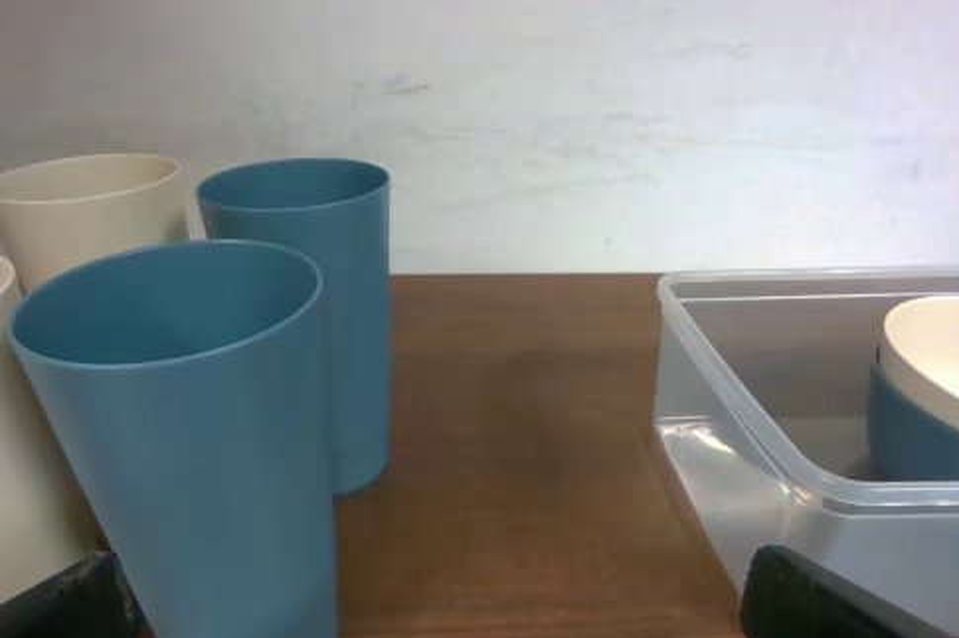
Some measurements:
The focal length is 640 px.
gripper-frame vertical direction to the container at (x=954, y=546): down
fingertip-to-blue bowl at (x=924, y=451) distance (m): 0.312
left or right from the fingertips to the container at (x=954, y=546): right
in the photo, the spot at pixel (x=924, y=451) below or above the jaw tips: above
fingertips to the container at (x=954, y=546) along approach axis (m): 0.108
